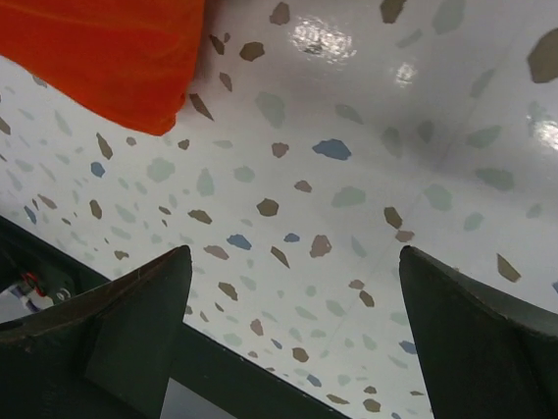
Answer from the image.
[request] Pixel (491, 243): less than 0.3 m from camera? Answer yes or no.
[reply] yes
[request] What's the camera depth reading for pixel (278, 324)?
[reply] 0.300 m
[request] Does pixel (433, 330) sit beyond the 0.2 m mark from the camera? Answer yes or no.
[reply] no
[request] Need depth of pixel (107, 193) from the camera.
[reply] 0.302 m
